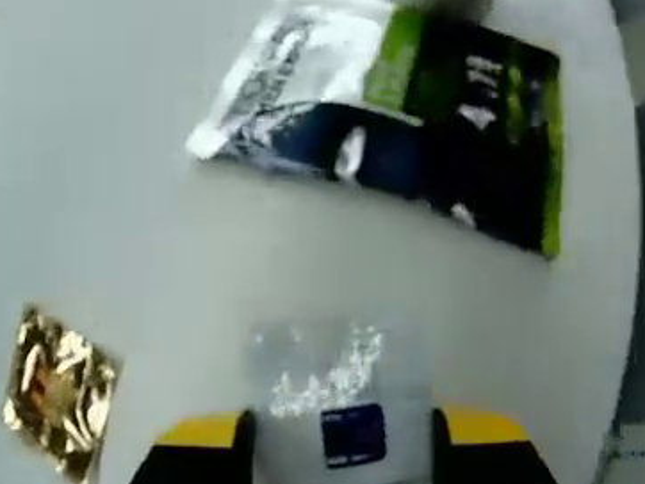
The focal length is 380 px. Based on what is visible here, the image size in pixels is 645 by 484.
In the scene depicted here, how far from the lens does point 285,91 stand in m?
0.155

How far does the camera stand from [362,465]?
0.116m

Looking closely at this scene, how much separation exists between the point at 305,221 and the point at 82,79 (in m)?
0.160

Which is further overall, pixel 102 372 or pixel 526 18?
pixel 526 18

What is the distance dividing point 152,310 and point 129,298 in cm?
1.2

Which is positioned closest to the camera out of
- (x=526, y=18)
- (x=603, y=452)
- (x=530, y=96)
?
(x=603, y=452)

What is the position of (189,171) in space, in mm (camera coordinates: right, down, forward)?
(-55, -29, 149)

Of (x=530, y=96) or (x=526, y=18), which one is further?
(x=526, y=18)

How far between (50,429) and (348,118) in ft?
0.617

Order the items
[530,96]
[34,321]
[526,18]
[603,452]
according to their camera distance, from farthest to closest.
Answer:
[526,18], [530,96], [34,321], [603,452]

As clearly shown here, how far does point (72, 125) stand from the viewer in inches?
6.34

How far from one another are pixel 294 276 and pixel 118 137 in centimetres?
10.9

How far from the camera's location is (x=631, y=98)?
15.8 cm

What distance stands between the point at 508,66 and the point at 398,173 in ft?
0.293

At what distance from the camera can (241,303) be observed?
0.133m

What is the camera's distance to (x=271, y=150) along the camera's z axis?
0.482ft

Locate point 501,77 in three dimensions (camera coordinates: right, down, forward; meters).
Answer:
(0.086, -0.080, 0.155)

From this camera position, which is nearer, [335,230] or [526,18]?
[335,230]

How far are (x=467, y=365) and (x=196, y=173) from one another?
12.9 cm

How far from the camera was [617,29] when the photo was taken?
0.177 m

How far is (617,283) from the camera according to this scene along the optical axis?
12.9 centimetres

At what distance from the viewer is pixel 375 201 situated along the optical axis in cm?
14.2

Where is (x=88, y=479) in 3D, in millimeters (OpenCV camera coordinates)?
(-99, 99, 113)
